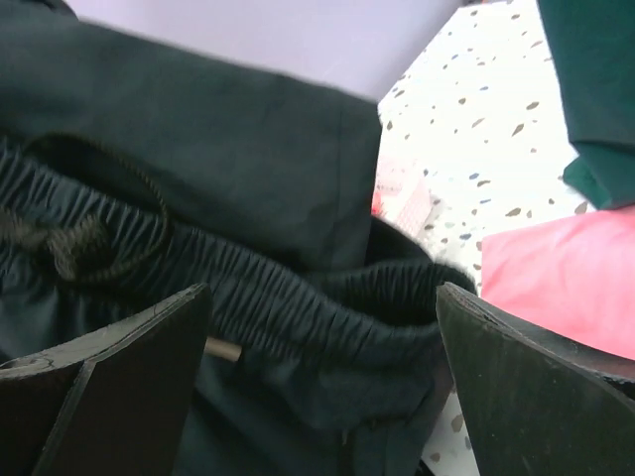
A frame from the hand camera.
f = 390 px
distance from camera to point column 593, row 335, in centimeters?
Approximately 35.5 cm.
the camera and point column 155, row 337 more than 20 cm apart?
No.
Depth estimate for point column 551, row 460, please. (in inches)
Approximately 2.9 in.
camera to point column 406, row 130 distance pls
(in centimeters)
Approximately 72.6 cm.
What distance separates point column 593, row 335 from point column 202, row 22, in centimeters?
Approximately 70.6 cm.
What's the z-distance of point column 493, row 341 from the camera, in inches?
Approximately 4.0 in.
